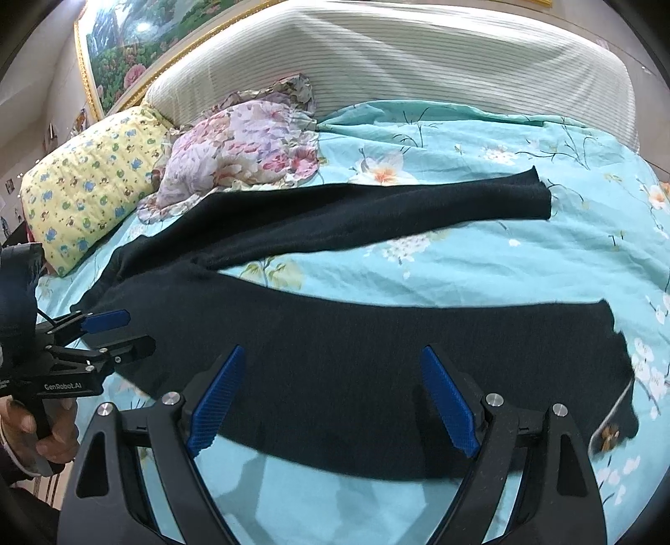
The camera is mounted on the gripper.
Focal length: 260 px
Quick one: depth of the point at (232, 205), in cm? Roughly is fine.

about 31 cm

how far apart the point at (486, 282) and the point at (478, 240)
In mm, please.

about 57 mm

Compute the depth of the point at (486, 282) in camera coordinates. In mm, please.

about 173 mm

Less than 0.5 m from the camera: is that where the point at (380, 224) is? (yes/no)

yes

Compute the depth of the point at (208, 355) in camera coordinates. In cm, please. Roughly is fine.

about 20 cm

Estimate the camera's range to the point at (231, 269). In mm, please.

about 284 mm

